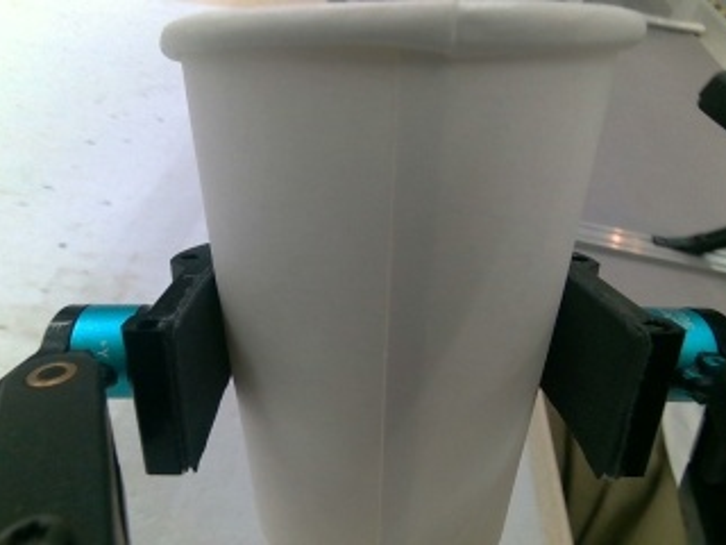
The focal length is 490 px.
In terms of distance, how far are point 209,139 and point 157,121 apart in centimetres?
25.0

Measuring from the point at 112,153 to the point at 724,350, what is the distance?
0.904 feet

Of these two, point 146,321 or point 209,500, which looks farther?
point 209,500

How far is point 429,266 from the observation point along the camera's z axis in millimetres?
65

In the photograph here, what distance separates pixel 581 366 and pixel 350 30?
6.5cm

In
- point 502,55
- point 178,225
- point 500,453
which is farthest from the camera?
point 178,225

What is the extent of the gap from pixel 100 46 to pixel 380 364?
376 mm

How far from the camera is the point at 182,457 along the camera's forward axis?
0.075 metres

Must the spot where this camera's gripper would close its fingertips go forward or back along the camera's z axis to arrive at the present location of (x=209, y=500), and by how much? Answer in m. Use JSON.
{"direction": "forward", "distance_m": 0.036}

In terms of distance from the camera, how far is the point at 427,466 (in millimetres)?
79

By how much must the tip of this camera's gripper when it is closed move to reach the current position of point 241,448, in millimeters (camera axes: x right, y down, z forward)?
(-44, 52, 49)

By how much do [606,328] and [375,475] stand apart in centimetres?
4.3

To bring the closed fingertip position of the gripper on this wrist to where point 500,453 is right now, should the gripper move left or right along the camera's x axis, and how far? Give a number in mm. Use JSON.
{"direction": "right", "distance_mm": 21}

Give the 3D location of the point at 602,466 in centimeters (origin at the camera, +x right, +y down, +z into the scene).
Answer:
(3.7, 3.0, 7.8)

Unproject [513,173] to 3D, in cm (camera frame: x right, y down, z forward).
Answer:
(1.9, -1.2, 6.2)

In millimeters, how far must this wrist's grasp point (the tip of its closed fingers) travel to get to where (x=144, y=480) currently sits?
99

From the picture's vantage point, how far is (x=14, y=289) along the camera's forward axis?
0.191 meters

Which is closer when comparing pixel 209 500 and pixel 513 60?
pixel 513 60

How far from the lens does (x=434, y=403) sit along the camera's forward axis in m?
0.074

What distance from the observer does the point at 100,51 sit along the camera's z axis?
33.8cm

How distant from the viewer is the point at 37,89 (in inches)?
11.53

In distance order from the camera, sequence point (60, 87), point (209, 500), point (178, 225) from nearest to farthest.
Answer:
point (209, 500) < point (178, 225) < point (60, 87)

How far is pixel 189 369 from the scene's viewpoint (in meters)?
0.075

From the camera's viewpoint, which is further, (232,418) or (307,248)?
(232,418)

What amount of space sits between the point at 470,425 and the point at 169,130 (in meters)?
0.264

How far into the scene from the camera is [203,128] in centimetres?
6.8

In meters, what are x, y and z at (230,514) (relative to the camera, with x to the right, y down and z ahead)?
(-0.041, 0.074, 0.148)
